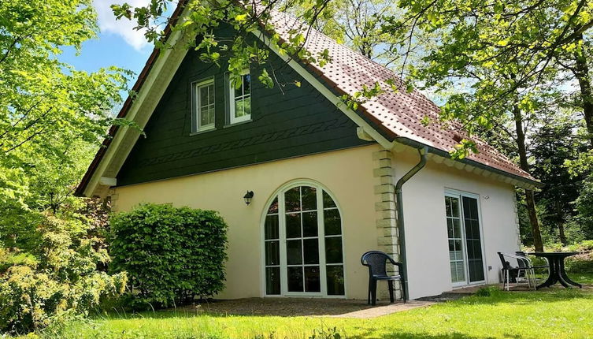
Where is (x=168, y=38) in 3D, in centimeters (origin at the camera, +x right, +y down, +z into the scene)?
(-289, -297, 1144)

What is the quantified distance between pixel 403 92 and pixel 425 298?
5476 mm

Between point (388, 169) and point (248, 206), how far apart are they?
3.17 m

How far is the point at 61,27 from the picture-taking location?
32.0 feet

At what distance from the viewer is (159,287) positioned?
27.5ft

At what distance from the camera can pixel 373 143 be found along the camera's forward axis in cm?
852

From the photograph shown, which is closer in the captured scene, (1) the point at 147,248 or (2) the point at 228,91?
(1) the point at 147,248

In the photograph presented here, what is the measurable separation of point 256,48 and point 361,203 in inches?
167

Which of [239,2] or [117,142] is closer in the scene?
[239,2]

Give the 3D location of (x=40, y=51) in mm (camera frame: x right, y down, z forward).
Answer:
(-5173, -2380, 10195)

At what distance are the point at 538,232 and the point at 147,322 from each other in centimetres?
1421

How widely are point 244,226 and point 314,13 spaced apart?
5823mm

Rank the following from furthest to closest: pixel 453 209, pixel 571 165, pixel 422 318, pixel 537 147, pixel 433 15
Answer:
1. pixel 537 147
2. pixel 571 165
3. pixel 453 209
4. pixel 422 318
5. pixel 433 15

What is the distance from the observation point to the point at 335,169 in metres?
8.99

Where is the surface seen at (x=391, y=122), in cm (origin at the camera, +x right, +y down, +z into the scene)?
(154, -77, 824)

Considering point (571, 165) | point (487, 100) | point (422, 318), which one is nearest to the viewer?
point (422, 318)

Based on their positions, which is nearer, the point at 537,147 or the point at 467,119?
the point at 467,119

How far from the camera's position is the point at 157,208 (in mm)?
8773

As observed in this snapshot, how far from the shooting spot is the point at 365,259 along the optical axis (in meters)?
7.82

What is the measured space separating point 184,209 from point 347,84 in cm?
372

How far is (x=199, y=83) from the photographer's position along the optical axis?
11719 millimetres

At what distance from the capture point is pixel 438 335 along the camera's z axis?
5.04 meters

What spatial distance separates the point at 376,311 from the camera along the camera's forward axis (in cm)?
696
